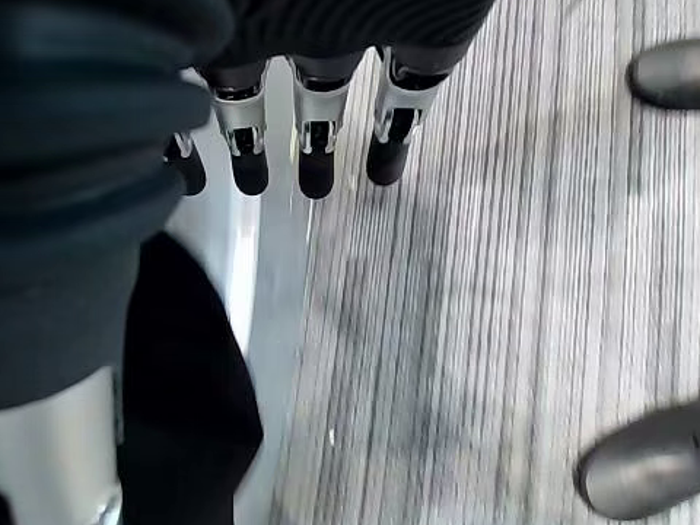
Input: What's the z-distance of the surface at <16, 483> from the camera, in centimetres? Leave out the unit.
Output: 6.0
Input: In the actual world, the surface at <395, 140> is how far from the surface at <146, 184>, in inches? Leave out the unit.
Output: 4.4
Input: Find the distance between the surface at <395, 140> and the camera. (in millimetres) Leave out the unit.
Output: 159
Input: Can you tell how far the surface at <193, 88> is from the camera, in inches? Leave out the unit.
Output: 2.6
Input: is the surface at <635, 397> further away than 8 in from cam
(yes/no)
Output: yes
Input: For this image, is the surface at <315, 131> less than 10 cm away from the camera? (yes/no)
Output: no
